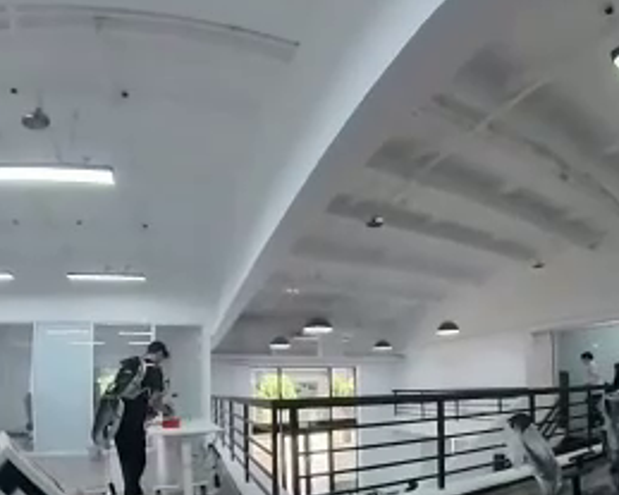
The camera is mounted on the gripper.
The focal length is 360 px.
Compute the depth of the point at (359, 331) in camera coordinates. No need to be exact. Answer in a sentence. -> It's about 5.3 m away.
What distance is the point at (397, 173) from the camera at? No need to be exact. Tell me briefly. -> About 4.2 m from the camera.
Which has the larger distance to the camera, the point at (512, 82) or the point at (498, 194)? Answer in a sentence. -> The point at (498, 194) is farther.
